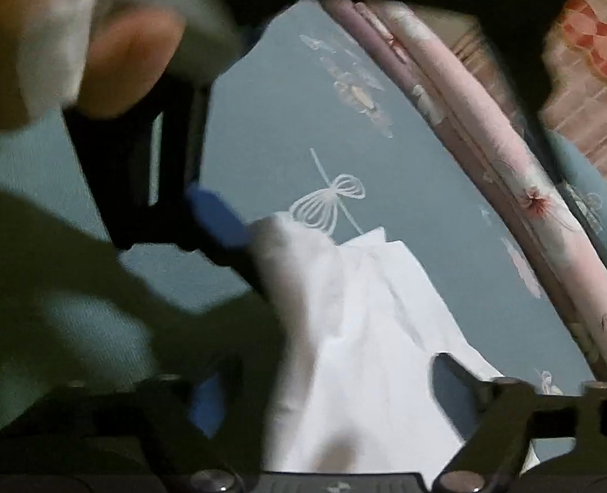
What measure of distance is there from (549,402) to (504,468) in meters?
0.029

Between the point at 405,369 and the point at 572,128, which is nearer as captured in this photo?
the point at 405,369

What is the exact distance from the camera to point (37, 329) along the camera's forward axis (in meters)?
0.119

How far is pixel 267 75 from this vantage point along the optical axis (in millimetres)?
411

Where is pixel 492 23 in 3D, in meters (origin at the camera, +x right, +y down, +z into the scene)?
(0.048, -0.059, 0.091)

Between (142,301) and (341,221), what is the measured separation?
189 mm

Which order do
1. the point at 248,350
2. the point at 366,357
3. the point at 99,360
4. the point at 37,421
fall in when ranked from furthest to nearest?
the point at 366,357
the point at 248,350
the point at 99,360
the point at 37,421

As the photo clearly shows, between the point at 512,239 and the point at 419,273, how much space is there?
66.8 cm

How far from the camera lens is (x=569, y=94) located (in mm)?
2112

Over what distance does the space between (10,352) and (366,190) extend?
340 millimetres

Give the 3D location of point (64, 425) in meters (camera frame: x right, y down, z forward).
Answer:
(-0.051, 0.037, 0.073)

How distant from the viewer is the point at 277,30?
0.581m

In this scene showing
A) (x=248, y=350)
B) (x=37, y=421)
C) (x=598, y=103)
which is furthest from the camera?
(x=598, y=103)

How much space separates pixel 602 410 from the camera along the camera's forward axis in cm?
7.0

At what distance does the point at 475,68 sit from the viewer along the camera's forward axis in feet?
8.140

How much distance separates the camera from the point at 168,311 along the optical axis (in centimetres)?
16.3

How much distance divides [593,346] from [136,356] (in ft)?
3.348

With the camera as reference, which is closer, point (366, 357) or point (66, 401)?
point (66, 401)

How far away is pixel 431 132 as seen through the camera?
1003 mm

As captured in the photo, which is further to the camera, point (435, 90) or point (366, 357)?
point (435, 90)

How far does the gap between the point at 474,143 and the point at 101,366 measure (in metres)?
1.047

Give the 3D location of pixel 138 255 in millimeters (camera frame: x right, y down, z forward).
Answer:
(-70, 4, 168)

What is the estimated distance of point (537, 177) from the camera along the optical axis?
2.956ft
